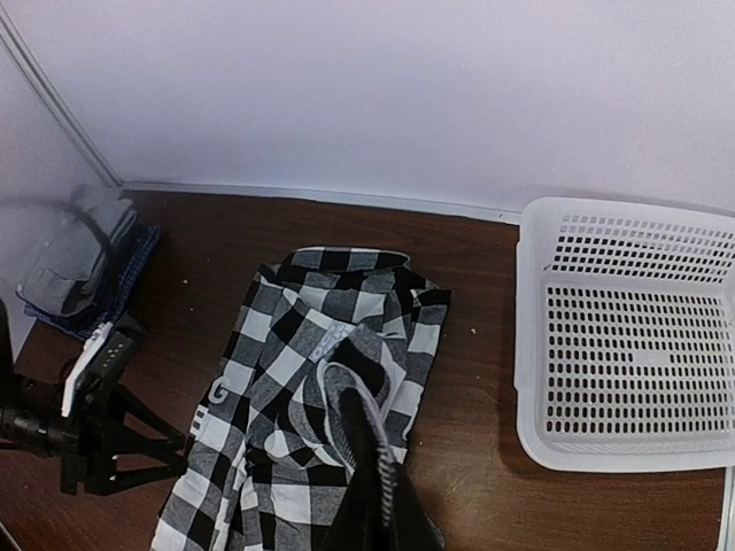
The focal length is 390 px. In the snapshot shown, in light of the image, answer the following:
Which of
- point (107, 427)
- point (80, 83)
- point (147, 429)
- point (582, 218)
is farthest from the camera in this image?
point (80, 83)

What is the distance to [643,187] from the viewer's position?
1.326ft

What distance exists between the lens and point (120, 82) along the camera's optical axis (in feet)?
1.64

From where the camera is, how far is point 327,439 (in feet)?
1.11

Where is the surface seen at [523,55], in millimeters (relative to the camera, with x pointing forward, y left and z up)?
(331, -151, 219)

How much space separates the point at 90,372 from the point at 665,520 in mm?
530

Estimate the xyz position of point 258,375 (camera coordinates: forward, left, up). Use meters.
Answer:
(0.405, 0.125, -0.113)

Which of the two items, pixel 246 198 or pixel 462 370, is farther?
pixel 246 198

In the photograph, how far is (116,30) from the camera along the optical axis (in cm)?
40.9

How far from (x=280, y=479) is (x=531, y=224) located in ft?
1.16

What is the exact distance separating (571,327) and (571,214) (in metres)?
0.12

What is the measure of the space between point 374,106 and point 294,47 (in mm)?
121

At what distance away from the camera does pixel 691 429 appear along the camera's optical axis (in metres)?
0.30

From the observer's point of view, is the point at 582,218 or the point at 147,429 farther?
the point at 147,429

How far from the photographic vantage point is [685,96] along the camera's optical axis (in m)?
0.29

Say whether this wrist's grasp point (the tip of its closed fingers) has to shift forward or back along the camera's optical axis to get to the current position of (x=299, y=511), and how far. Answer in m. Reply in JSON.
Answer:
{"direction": "forward", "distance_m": 0.228}

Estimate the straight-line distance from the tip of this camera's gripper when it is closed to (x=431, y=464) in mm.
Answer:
295

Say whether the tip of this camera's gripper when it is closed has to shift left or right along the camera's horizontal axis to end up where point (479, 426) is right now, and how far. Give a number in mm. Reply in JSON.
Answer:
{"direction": "right", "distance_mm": 105}

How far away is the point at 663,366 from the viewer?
0.34 m

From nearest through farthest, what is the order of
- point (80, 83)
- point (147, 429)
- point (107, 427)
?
point (107, 427)
point (147, 429)
point (80, 83)

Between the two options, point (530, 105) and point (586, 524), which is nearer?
point (586, 524)

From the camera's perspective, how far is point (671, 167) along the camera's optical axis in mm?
363

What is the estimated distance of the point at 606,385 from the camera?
0.35 metres

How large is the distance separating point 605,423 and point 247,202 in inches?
23.10

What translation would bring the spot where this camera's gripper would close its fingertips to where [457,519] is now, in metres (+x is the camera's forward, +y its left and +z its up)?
(0.222, -0.078, -0.180)

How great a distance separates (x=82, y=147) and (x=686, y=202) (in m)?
1.09

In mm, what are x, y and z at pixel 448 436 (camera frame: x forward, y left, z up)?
(362, -75, -163)
